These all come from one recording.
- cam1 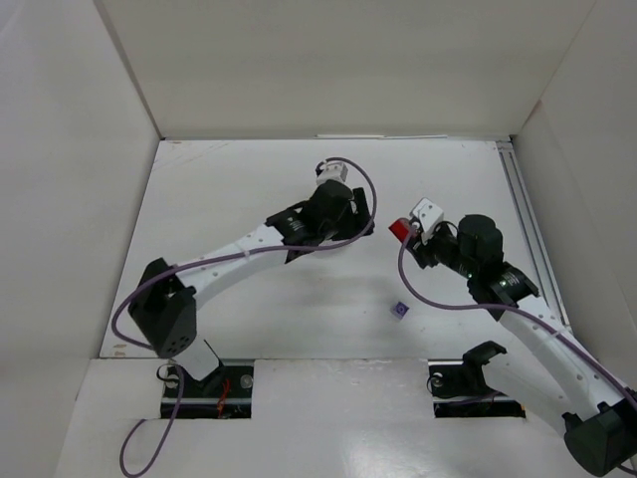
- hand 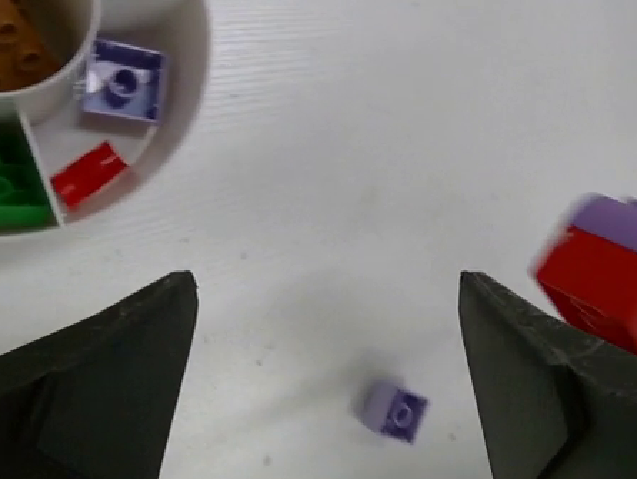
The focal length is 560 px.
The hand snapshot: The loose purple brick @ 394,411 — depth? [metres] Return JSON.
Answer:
{"estimate_m": 0.354}
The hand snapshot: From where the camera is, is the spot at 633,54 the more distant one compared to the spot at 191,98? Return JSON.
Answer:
{"estimate": true}
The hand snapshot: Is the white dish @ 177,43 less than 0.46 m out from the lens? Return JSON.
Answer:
{"estimate": true}
